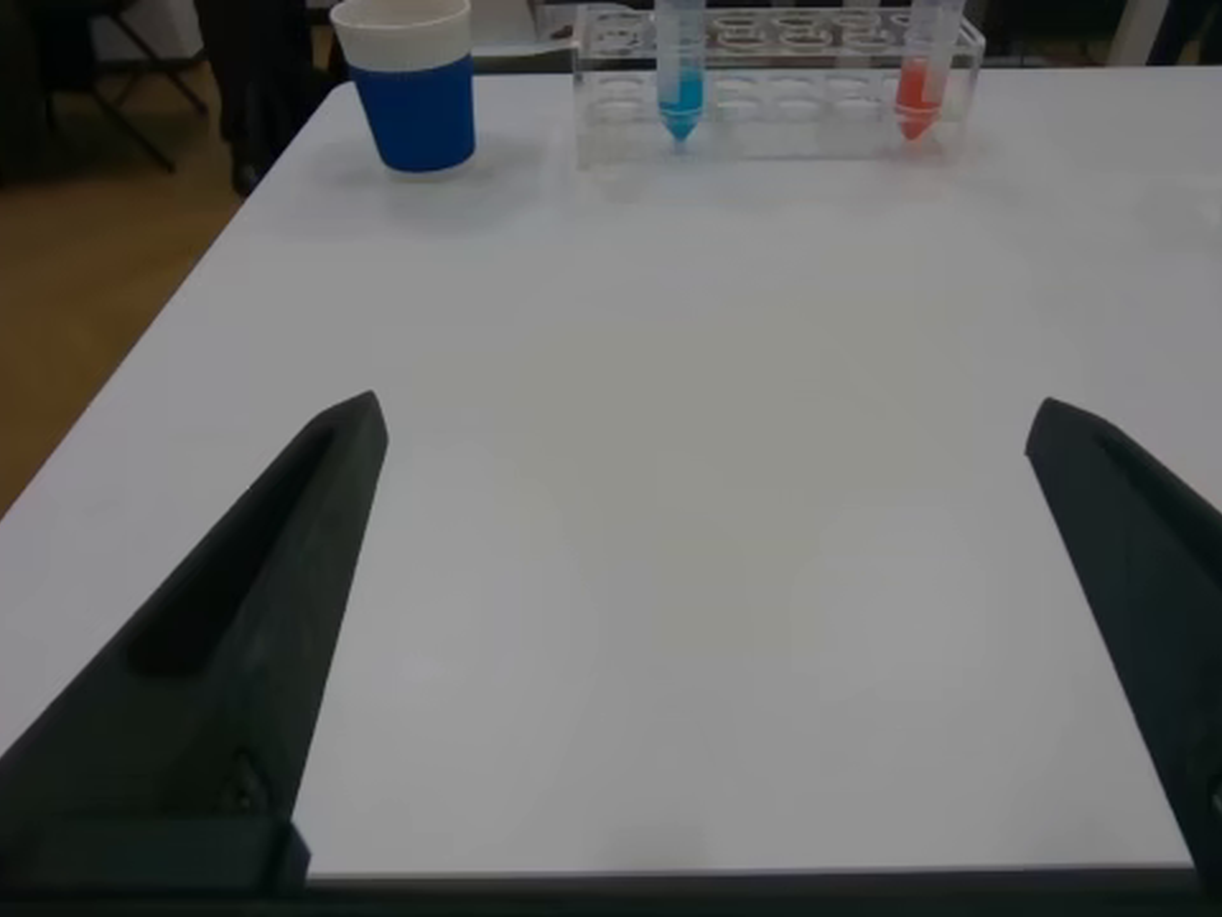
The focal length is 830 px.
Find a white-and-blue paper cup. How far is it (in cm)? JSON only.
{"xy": [406, 36], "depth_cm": 43.7}
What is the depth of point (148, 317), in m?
1.692
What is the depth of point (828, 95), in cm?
53.7
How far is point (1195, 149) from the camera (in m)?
0.522
